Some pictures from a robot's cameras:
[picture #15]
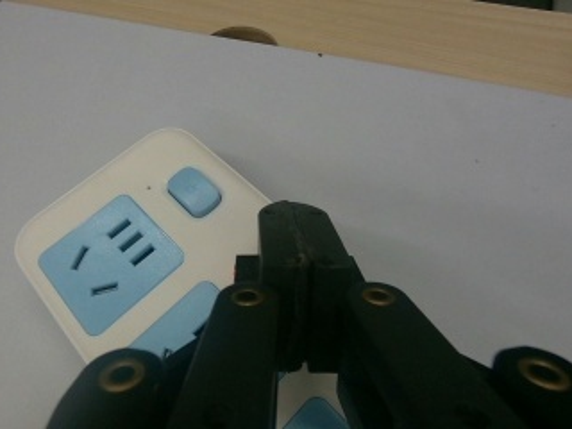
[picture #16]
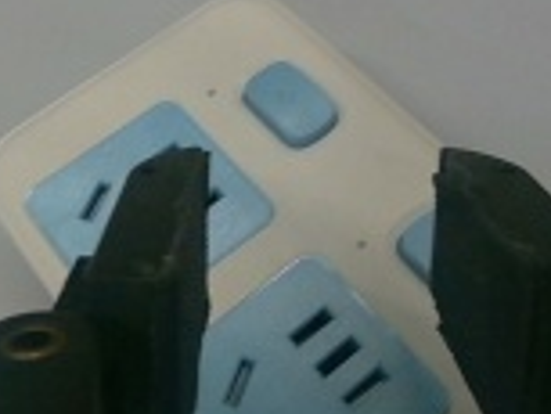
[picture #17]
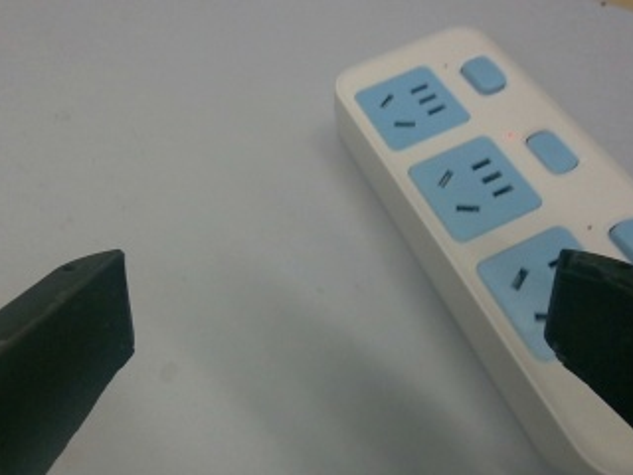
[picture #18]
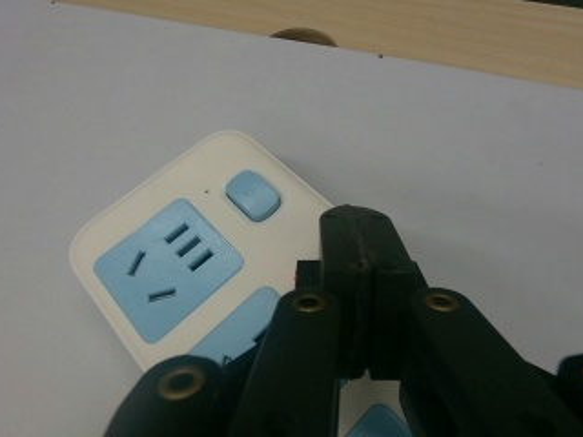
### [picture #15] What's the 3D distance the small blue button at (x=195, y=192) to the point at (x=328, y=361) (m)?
0.069

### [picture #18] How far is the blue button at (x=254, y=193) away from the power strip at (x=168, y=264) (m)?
0.033

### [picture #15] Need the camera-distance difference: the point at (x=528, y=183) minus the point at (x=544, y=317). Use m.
0.026

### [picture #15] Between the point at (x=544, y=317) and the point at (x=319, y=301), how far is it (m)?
0.101

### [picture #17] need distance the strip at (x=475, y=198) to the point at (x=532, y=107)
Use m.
0.048

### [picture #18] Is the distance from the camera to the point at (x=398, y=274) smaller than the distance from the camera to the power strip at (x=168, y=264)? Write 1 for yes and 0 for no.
1

